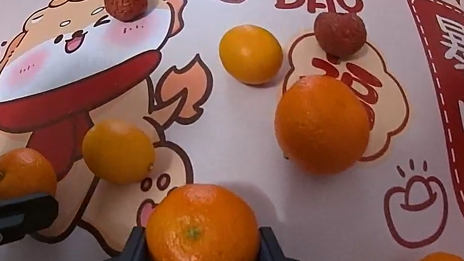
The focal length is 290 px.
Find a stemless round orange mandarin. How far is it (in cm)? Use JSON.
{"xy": [201, 233], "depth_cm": 9.8}
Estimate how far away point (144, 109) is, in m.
0.165
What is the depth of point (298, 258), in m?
0.123
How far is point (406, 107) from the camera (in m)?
0.142
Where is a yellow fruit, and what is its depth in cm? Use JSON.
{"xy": [119, 154], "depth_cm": 13.0}
